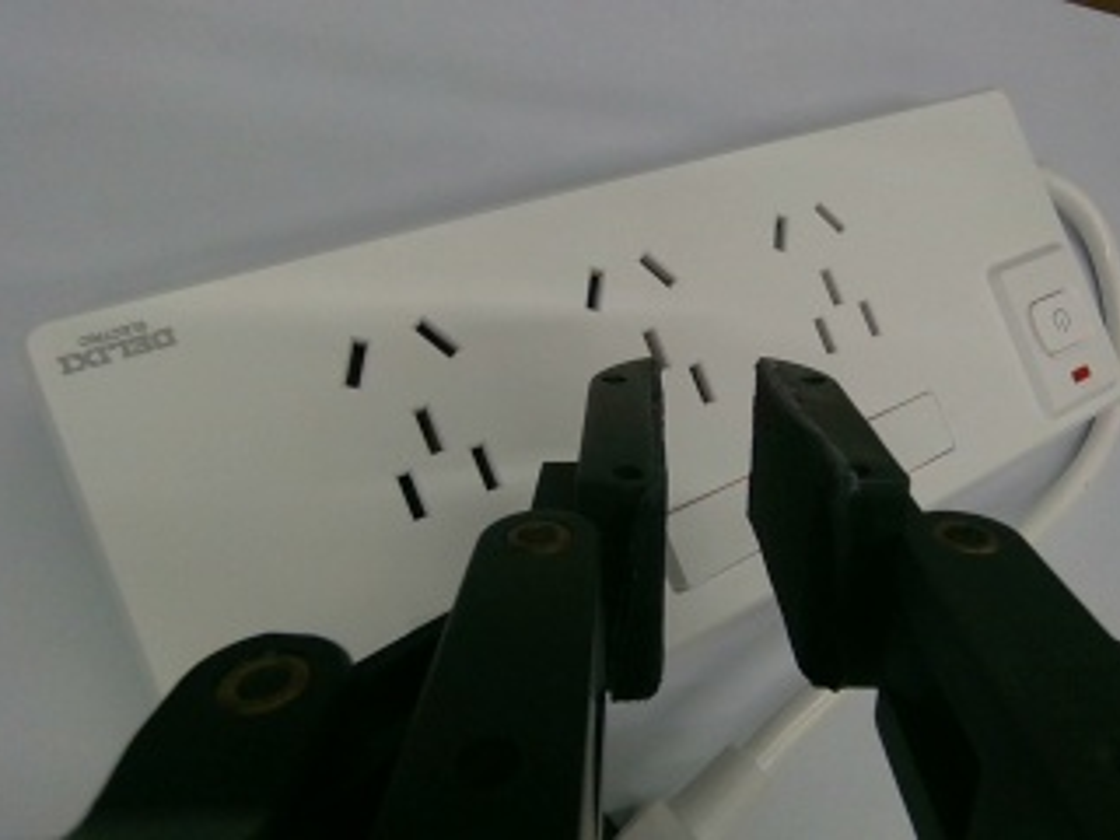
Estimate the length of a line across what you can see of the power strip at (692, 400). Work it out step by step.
Physical size ≈ 20.4 cm
Opposite edges: (104, 548), (1088, 302)
Size in pixels = √((1088 - 104)² + (548 - 302)²) = 1014 px
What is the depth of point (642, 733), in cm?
15.0
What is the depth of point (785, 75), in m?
0.198
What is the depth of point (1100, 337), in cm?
18.5
